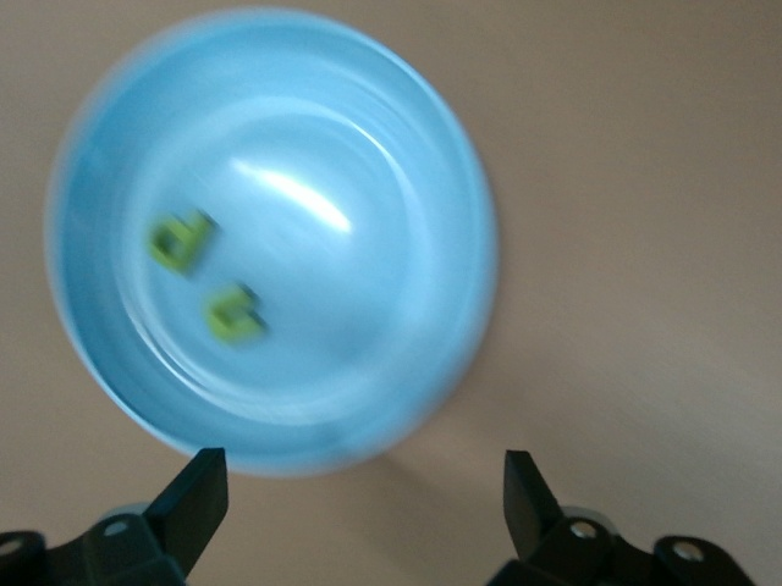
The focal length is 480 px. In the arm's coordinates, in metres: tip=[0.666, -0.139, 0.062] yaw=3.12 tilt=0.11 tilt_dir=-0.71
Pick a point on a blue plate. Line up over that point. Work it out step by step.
Blue plate: pixel (330, 391)
Spot straight below the gripper: (380, 438)
Error right in the image: about -0.024 m
Error up in the image: about 0.017 m
Image right, in the arm's axes = (cos(yaw), sin(yaw)) = (cos(3.12), sin(3.12)) = (-1.000, 0.022)
Image up, in the arm's axes = (-sin(yaw), cos(yaw)) = (-0.022, -1.000)
Move = error right * image right + error up * image up = -0.024 * (-1.000, 0.022) + 0.017 * (-0.022, -1.000) = (0.024, -0.018) m
New position = tip + move = (0.666, -0.139) + (0.024, -0.018) = (0.690, -0.157) m
Distance to move = sqrt(0.024^2 + (-0.018)^2) = 0.030 m
Lined up to begin with (within 0.02 m)? 0.030 >= 0.02, so no
